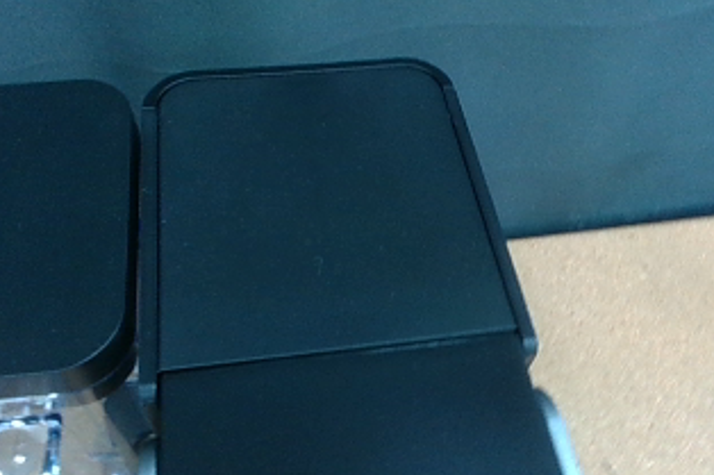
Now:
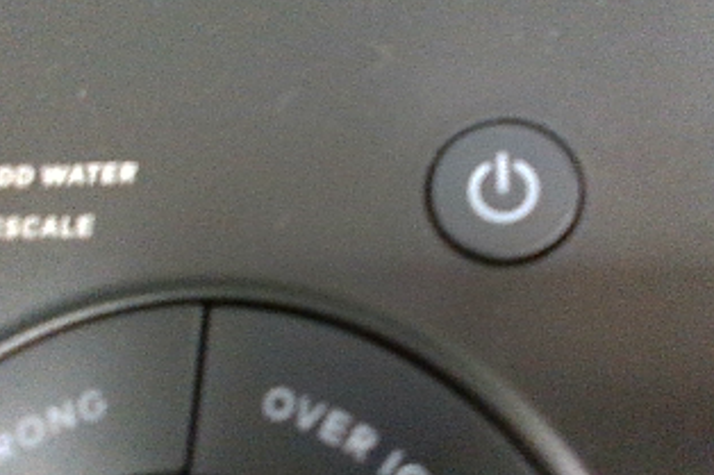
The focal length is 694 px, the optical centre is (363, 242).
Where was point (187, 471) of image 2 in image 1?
out of view
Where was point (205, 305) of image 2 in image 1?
out of view
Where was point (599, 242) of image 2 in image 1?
out of view
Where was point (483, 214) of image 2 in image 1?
out of view
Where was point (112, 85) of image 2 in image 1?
out of view
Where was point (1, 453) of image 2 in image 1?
out of view
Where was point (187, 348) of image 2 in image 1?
out of view
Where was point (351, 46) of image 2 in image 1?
out of view
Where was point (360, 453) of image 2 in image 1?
out of view
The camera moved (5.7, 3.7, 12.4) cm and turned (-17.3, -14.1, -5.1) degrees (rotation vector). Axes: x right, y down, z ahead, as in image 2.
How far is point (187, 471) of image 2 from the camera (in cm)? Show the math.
Same point in image 1: out of view, so can't triangulate
Depth by eye ≈ 5.1 cm
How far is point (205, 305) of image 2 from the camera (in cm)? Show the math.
Same point in image 1: out of view, so can't triangulate
Depth by eye ≈ 5.5 cm
